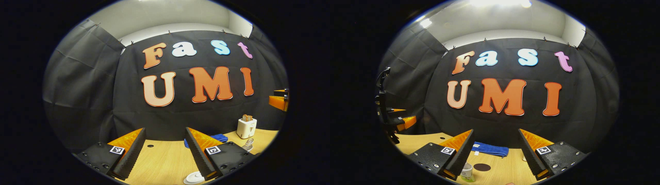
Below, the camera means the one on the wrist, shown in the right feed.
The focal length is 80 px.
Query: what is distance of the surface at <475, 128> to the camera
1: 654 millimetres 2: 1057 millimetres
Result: 1: 654 millimetres
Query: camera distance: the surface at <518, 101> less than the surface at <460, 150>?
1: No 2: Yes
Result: 1: No
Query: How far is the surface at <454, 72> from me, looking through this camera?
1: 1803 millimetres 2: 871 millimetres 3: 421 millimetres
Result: 2: 871 millimetres
